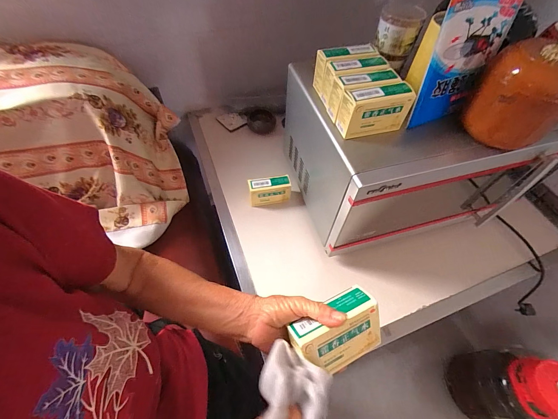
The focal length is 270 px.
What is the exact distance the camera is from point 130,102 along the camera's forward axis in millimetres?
623

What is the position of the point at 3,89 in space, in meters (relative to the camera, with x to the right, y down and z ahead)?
(-0.527, -0.230, 0.522)

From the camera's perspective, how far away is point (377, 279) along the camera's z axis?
0.626 metres

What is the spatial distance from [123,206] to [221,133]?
395mm

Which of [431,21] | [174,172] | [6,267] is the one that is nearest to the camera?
[6,267]

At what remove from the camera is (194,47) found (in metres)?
0.928

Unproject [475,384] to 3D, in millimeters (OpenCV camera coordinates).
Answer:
(624, 554, 866)

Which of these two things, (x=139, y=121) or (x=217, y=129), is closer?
(x=139, y=121)

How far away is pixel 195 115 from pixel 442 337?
1.195 meters

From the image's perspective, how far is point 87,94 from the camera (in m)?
0.552

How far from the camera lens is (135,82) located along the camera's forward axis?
66.5 cm

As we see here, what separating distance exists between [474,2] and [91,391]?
0.608 meters

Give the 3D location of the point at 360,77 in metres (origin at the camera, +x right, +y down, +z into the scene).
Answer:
(0.134, -0.215, 0.446)

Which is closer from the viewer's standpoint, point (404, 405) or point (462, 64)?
point (462, 64)

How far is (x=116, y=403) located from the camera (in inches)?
9.67

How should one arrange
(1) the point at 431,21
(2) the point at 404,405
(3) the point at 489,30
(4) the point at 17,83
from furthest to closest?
(2) the point at 404,405 → (4) the point at 17,83 → (1) the point at 431,21 → (3) the point at 489,30

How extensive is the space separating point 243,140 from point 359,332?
0.710 m

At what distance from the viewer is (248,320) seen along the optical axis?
0.318 metres

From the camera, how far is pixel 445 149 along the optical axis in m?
0.466

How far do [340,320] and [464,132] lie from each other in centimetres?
42.2

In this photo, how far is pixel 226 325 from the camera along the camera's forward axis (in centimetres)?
32.2

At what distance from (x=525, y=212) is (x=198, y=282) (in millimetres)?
854
